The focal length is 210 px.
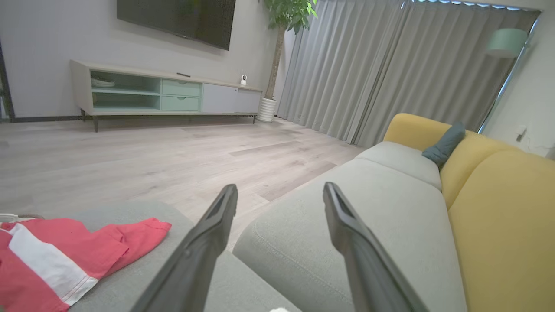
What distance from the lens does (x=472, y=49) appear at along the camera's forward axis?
2.474 metres

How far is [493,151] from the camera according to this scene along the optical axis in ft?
3.563

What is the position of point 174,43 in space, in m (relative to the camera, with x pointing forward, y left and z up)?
(2.190, 1.079, 1.355)

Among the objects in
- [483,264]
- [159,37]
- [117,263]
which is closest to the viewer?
[117,263]

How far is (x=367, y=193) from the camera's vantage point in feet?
2.780

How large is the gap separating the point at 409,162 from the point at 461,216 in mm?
707

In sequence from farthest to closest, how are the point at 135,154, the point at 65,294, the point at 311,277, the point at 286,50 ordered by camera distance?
the point at 286,50
the point at 135,154
the point at 311,277
the point at 65,294

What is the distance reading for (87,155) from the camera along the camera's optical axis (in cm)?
133.3

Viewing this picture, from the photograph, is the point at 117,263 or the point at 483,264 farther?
the point at 483,264

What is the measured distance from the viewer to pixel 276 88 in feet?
12.589

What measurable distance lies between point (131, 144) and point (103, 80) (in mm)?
582

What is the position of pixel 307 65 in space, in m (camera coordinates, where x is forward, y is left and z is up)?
(3.687, -0.513, 1.868)

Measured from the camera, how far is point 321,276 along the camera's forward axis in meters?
0.467

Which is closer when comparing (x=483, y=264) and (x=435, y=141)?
(x=483, y=264)

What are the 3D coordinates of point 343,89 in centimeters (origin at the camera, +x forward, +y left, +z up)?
(338.8, -104.3, 132.9)

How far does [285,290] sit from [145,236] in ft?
1.024

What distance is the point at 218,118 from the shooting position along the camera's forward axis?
9.664ft

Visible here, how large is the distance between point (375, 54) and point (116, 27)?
10.269ft

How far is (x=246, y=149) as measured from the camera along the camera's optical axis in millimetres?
2077

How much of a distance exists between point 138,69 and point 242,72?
4.788ft

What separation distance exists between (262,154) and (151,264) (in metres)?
1.762

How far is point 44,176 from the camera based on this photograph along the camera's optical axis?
1.060 metres

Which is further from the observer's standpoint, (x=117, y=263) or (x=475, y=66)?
(x=475, y=66)
